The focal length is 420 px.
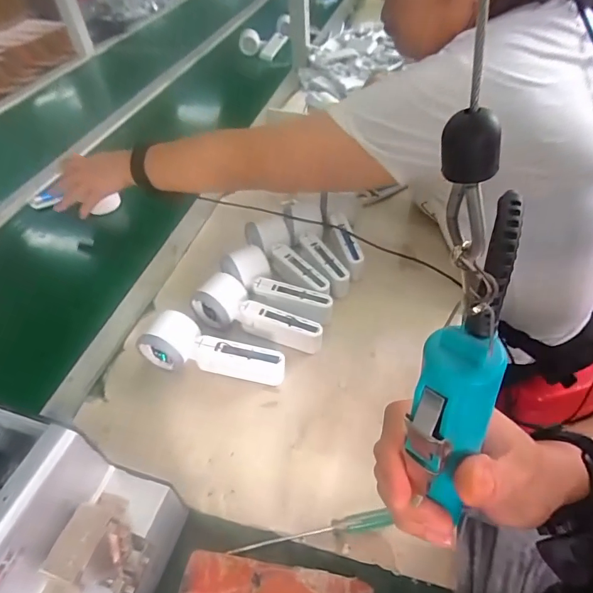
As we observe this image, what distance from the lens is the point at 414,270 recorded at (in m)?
0.576

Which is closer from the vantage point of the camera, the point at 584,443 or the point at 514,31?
the point at 584,443

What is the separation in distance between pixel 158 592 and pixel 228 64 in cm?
121.2

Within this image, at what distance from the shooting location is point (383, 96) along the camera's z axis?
0.475 meters

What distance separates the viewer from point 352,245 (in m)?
0.558

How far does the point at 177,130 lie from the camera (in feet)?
4.569

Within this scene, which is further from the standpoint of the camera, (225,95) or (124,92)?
(124,92)

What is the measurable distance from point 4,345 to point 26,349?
0.118 feet

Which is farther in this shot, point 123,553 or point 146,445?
point 146,445

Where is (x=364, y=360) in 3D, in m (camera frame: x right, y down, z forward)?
(0.079, 0.074, 0.484)

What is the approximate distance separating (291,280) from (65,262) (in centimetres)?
47.5

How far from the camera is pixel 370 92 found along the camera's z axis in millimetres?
482

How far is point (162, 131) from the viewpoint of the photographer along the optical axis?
1378 millimetres

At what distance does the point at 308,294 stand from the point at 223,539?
27.4 cm

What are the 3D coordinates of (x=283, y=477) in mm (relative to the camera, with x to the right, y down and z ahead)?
(-12, 176, 404)

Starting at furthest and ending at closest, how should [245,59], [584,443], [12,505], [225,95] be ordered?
[225,95], [245,59], [584,443], [12,505]

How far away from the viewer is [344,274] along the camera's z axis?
0.530 meters

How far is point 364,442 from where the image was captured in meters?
0.406

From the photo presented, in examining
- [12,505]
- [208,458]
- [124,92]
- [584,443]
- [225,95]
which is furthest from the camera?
[124,92]

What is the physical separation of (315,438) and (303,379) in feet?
0.236

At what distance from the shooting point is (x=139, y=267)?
0.816 m

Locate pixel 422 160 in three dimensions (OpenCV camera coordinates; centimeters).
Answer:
(14.8, -16.0, 48.9)

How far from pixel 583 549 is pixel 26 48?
5.118 ft
